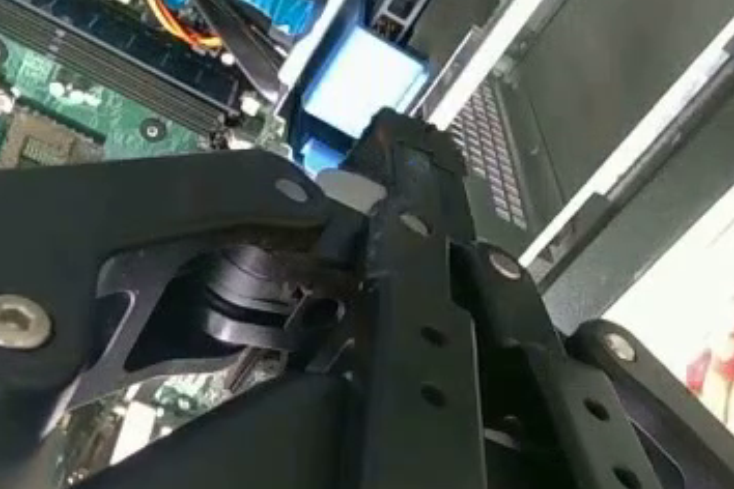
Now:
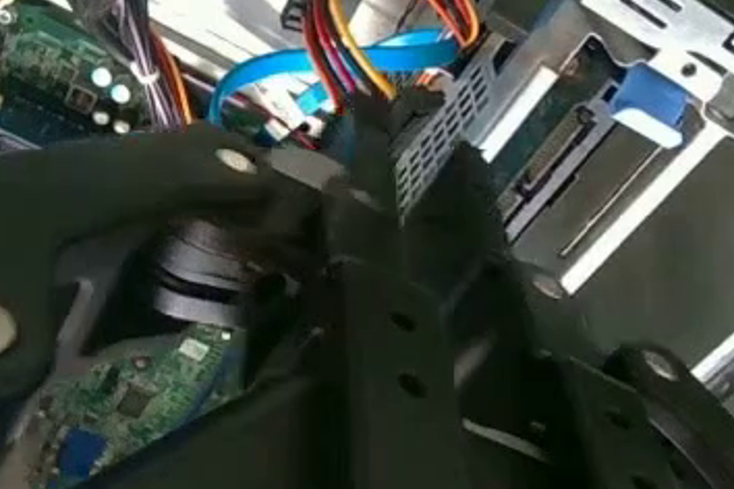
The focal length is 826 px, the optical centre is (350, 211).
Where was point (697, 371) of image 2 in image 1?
[647, 124]
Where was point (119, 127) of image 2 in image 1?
out of view
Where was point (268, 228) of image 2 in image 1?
moved
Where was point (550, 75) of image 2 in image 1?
out of view
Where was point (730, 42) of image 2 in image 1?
out of view
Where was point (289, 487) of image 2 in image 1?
on the gripper
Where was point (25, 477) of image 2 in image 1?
on the gripper
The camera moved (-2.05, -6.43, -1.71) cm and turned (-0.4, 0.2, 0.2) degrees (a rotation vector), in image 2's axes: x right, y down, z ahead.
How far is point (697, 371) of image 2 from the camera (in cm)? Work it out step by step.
Same point in image 1: (647, 124)
Lens distortion: small
Corrected for the turn = (647, 124) rotated by (0.4, -0.2, -0.2) degrees = (644, 117)
Parallax in y = 117 - 371 = -254 px
Pixels from centre = 117 - 211 = -94 px
Depth = (focal length · move down - pixels from centre · move ahead) / parallax = (826 · (-6.43) - (-94) · (-1.71)) / (-254) = (-5311.18 - 160.74) / (-254) = -5471.92 / (-254) = 21.5 cm
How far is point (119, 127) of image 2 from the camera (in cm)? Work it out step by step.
Same point in image 1: out of view, so can't triangulate
Depth ≈ 33.8 cm
